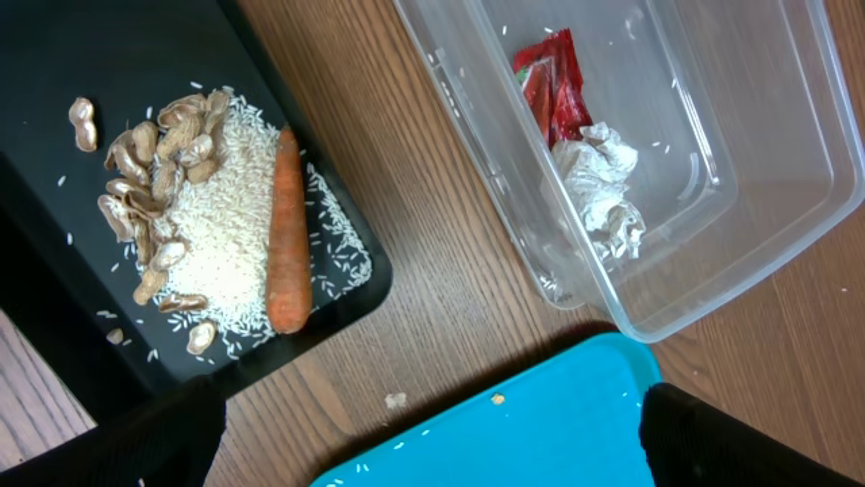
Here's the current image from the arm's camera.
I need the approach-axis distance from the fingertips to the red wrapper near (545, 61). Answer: about 24.4 cm
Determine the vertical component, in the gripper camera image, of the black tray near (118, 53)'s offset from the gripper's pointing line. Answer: 6.1 cm up
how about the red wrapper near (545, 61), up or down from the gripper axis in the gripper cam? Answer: up
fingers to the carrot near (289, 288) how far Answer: about 18.9 cm
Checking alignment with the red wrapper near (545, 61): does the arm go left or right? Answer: right
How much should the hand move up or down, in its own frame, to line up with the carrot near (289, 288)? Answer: 6.7 cm down
